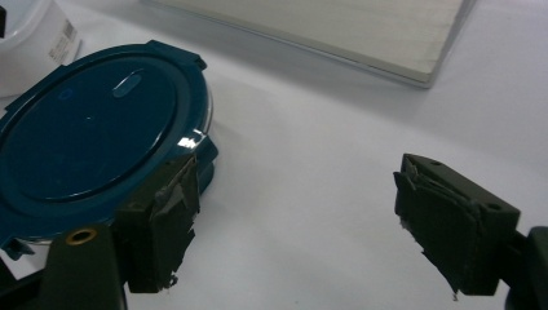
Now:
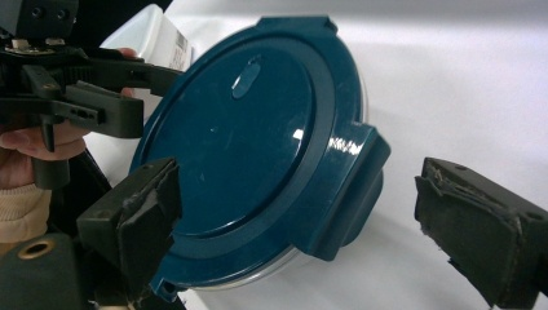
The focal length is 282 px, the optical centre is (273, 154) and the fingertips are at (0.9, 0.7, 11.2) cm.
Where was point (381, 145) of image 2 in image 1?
[212, 147]
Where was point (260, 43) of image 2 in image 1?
[145, 59]
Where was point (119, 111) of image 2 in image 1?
out of view
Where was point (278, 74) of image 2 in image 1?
[154, 87]
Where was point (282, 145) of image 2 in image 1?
[145, 137]
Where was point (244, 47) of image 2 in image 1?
[132, 58]
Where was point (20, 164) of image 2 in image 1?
out of view
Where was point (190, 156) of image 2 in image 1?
[61, 137]
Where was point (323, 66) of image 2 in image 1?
[187, 90]
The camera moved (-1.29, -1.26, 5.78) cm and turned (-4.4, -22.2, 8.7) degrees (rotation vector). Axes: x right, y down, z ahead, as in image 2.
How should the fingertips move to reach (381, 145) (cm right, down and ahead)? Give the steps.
Same point in image 1: (212, 147)
Lens distortion: small
Corrected for the turn = (212, 147) rotated by (4.4, 22.2, -8.7) degrees = (320, 126)
Shift in x = 320 − 381 = -61 px
Pixels from centre = 320 − 273 = 47 px
Depth = (focal length × move right − pixels from centre × move ahead) ÷ shift = (282 × (-1.29) − 47 × 5.78) ÷ (-61) = (-363.78 − 271.66) ÷ (-61) = -635.44 ÷ (-61) = 10.4 cm
Right of the camera = (x − centre x) × depth ÷ focal length = (381 − 273) × 10.4 ÷ 282 = 4.0 cm
Down from the camera = (y − centre y) × depth ÷ focal length = (145 − 154) × 10.4 ÷ 282 = -0.3 cm
Offset = (right, down, depth) − fingertips = (4.0, -0.3, 10.4) − (0.9, 0.7, 11.2) = (3.1, -1.0, -0.8) cm
If I closed now, would that point be between the fingertips? maybe
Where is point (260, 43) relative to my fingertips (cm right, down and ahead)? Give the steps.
Same point in image 1: (145, 59)
Lens distortion: small
Corrected for the turn = (145, 59) rotated by (4.4, 22.2, -8.7) degrees = (247, 56)
Shift in x = 247 − 260 = -13 px
Pixels from centre = 247 − 273 = -26 px
Depth = (focal length × move right − pixels from centre × move ahead) ÷ shift = (282 × (-1.29) − (-26) × 5.78) ÷ (-13) = (-363.78 − (-150.28)) ÷ (-13) = -213.5 ÷ (-13) = 16.4 cm
Right of the camera = (x − centre x) × depth ÷ focal length = (260 − 273) × 16.4 ÷ 282 = -0.8 cm
Down from the camera = (y − centre y) × depth ÷ focal length = (43 − 154) × 16.4 ÷ 282 = -6.5 cm
Offset = (right, down, depth) − fingertips = (-0.8, -6.5, 16.4) − (0.9, 0.7, 11.2) = (-1.7, -7.2, 5.2) cm
If I closed now, would that point be between the fingertips? no
